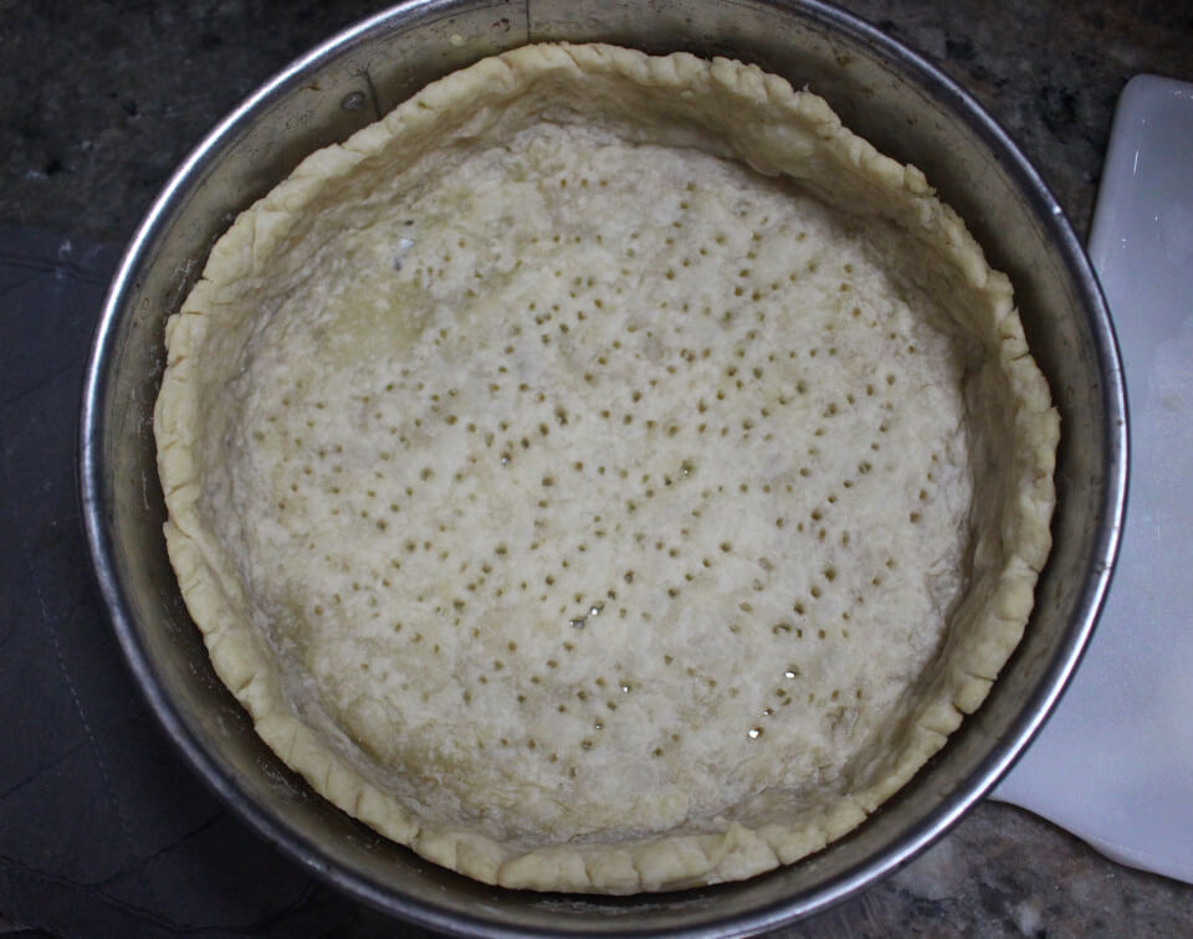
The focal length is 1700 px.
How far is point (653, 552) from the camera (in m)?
0.438
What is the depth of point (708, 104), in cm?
44.9
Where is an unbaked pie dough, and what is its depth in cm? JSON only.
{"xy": [603, 473], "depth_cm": 44.3}
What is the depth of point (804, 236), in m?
0.456
